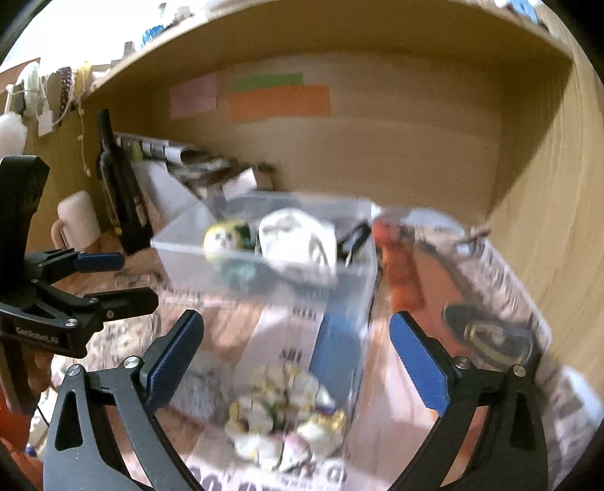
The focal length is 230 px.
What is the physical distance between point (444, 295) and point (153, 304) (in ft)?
1.035

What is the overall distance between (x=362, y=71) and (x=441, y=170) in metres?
0.214

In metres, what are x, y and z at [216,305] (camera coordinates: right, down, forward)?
(-0.094, 0.064, 0.257)

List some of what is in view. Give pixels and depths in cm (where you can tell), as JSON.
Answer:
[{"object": "white cloth", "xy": [298, 238], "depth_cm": 23.4}, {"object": "white mug", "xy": [76, 219]}, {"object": "clear plastic bin", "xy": [181, 242]}, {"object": "dark bottle", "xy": [117, 181], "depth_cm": 31.2}]

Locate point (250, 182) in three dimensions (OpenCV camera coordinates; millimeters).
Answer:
(-81, -120, 393)

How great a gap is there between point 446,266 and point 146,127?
731mm

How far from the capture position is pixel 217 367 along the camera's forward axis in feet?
0.609

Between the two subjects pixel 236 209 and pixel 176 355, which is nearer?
pixel 176 355

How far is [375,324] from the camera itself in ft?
0.761

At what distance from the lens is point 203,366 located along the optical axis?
0.185 meters

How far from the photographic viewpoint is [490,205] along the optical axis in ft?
1.014

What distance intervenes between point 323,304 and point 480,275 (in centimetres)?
26.7

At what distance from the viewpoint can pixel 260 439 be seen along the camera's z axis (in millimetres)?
114

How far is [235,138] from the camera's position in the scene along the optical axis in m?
0.432

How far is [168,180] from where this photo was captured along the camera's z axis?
0.365m

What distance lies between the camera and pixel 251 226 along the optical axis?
1.300 feet

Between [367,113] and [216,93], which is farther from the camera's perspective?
[216,93]

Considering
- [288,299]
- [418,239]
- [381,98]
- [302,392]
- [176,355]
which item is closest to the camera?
[176,355]
